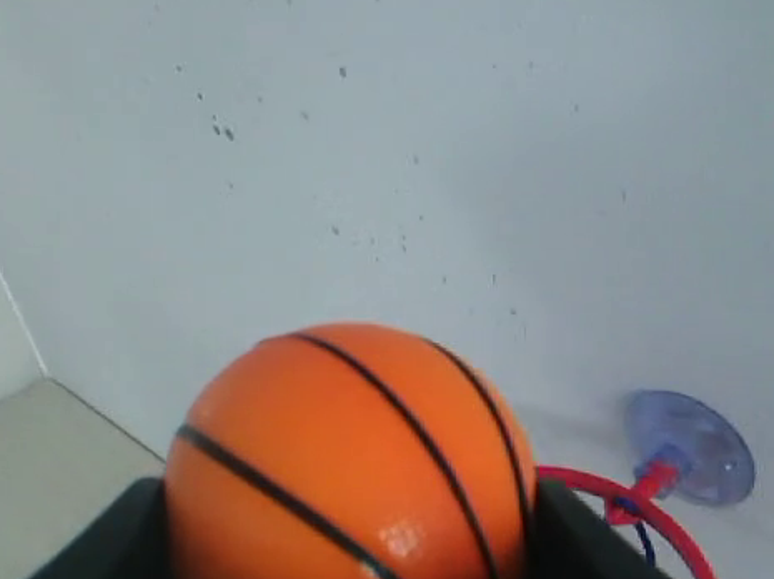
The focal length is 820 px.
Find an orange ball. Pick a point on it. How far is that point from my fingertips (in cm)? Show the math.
Where the fingertips would meet: at (346, 537), depth ≈ 12.0 cm
Orange ball: at (343, 528), depth ≈ 9.7 cm
Ahead = object depth − fingertip depth = 9.7 − 12.0 = -2.3 cm
Right of the fingertips ≈ 0.0 cm
Down from the fingertips ≈ -0.7 cm
Total distance = √(ahead² + right² + down²) = √((-2.3)² + 0.0² + (-0.7)²) = 2.4 cm
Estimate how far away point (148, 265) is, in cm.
51.9
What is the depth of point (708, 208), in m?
0.215
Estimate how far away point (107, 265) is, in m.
0.578
